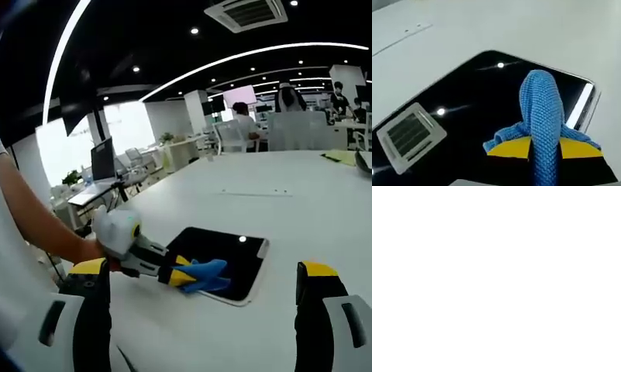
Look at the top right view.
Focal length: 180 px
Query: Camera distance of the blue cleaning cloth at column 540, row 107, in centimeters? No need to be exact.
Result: The depth is 12 centimeters.
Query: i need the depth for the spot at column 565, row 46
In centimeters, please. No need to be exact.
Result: Roughly 25 centimeters.
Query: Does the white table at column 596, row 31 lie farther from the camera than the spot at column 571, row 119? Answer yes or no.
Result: yes
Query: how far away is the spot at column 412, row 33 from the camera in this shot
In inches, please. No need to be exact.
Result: Roughly 14 inches.
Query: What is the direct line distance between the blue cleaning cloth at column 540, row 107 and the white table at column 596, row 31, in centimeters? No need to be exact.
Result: It's about 27 centimeters.
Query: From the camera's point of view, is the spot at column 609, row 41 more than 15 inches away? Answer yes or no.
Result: no
